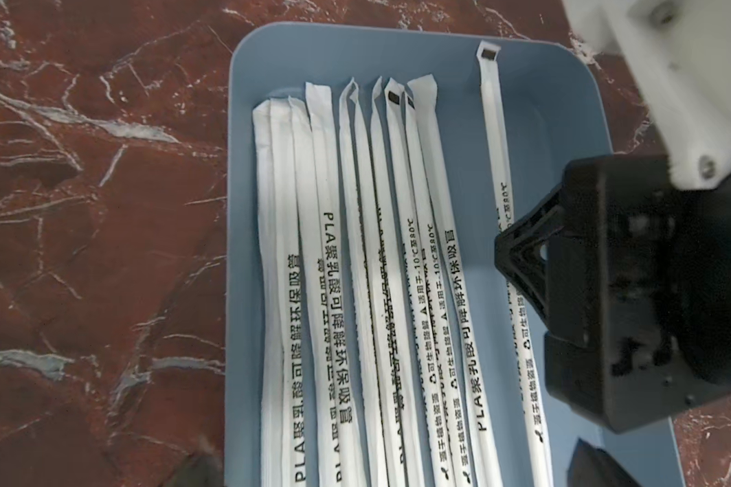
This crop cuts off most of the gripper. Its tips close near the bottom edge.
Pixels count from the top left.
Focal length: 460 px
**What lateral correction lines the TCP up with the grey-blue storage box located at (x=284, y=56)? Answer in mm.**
Left: 53 millimeters.

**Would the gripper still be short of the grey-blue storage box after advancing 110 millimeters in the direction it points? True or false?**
True.

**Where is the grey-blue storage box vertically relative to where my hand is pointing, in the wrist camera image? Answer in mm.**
Up: 48 millimeters.

